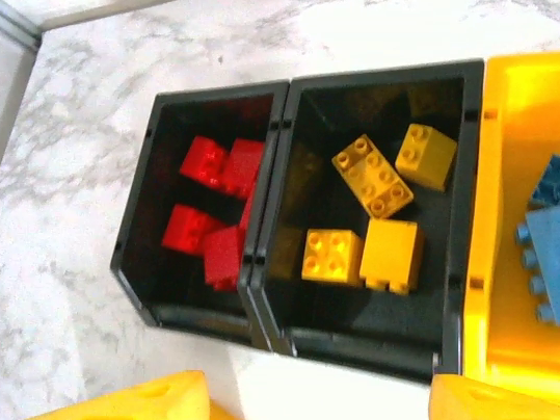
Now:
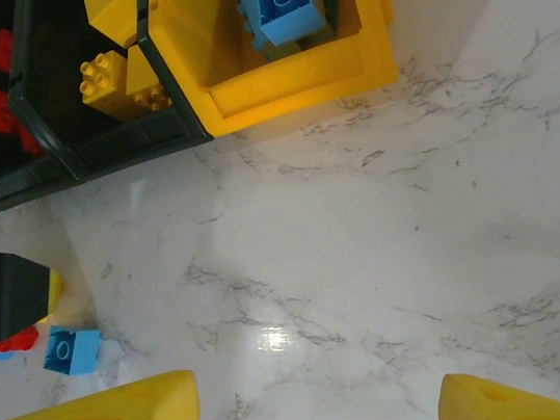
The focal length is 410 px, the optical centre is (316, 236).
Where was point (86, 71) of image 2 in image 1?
[316, 244]
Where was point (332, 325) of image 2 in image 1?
out of view
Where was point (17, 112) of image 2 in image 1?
[246, 294]
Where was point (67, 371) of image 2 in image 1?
out of view
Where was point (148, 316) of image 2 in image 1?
out of view
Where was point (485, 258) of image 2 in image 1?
out of view
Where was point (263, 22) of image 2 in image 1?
out of view
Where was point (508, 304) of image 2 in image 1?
out of view
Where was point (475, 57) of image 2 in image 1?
out of view
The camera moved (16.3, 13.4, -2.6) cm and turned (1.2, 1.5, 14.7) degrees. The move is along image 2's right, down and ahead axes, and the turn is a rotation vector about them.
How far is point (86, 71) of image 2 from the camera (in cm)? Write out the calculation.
Match in image 1: (316, 244)
Lens distortion: small
Corrected for the turn = (316, 244) rotated by (-1.2, -1.5, -14.7) degrees = (309, 254)
Disparity in x = 309 - 86 = 223 px
Pixels from centre = 309 - 316 = -7 px
Depth = (focal length * move right - pixels from centre * move ahead) / disparity = (410 * 16.3 - (-7) * (-2.6)) / 223 = (6683 - 18.2) / 223 = 6664.8 / 223 = 29.9 cm
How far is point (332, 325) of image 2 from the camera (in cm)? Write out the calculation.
Match in image 1: out of view, so can't triangulate
Depth by eye ≈ 23.3 cm
